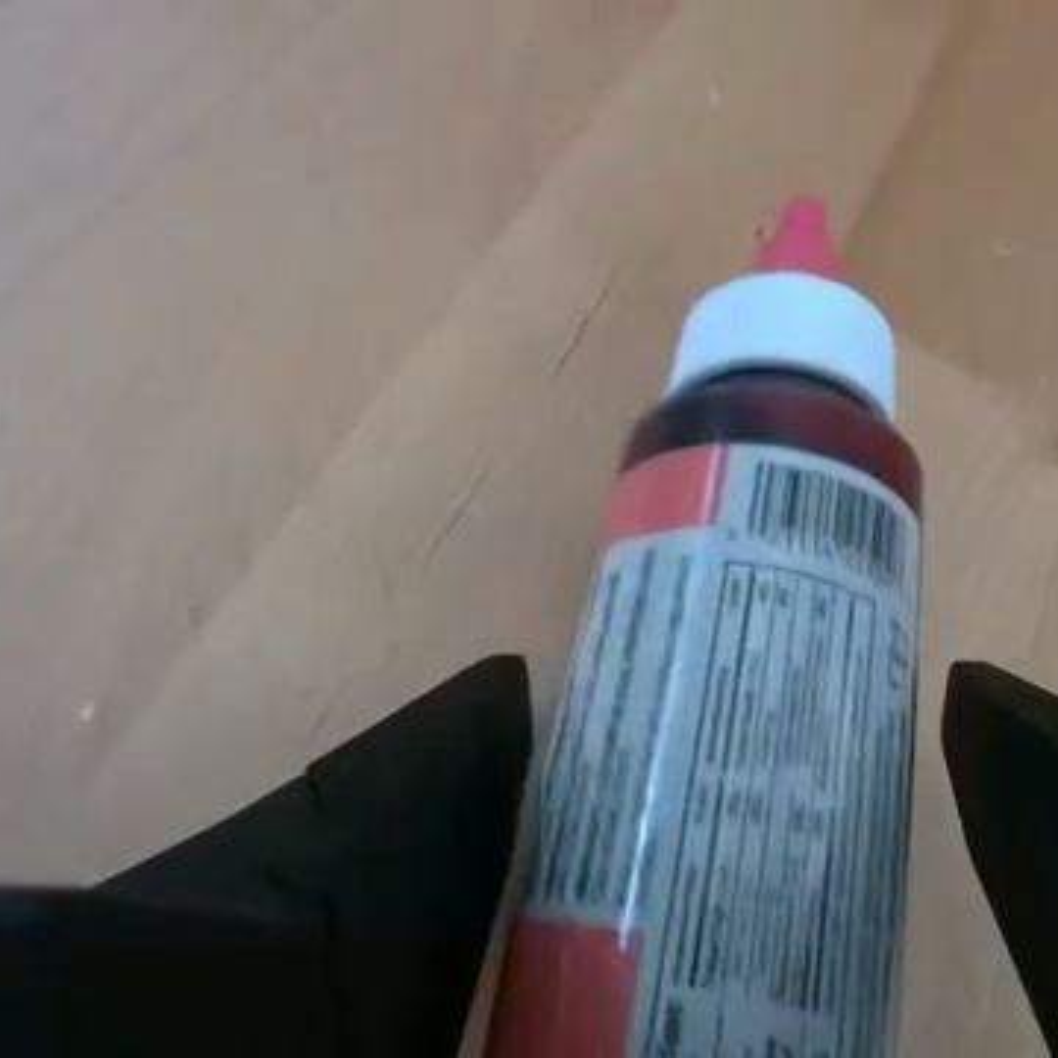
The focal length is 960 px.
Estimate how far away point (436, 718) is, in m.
0.09
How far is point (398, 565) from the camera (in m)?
0.10
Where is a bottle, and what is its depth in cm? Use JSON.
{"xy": [730, 706], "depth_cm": 7.8}
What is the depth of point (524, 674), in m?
0.10
